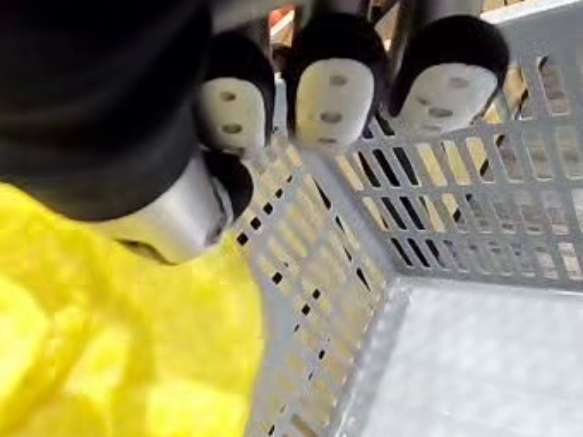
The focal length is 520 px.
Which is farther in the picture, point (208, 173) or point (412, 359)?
point (412, 359)

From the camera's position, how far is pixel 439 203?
326 mm

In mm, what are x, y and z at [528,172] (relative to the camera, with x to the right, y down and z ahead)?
(121, -25, 282)

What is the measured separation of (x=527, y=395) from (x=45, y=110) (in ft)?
1.033

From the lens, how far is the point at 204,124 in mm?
97

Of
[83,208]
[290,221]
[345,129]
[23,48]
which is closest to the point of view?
[23,48]

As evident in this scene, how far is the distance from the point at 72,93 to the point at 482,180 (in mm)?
274

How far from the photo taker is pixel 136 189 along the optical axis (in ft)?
0.255

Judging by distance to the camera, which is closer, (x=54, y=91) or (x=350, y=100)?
(x=54, y=91)

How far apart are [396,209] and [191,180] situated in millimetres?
270

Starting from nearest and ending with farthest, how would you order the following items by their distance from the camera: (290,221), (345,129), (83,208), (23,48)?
(23,48)
(83,208)
(345,129)
(290,221)

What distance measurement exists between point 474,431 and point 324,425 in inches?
3.20

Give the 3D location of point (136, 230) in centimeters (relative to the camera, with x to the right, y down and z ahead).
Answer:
(-2.7, 0.2, 8.9)

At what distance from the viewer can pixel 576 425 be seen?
291 millimetres

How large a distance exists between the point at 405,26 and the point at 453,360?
0.276m

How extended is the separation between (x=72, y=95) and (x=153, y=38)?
0.47 inches

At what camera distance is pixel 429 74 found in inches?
3.93

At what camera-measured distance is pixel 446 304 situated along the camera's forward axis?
1.200ft

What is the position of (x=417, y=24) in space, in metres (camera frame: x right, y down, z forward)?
(0.025, -0.039, 0.104)

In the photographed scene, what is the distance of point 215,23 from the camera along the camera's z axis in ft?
0.220

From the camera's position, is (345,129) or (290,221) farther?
(290,221)

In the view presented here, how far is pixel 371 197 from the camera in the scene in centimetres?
34.7

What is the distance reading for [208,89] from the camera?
0.088 meters
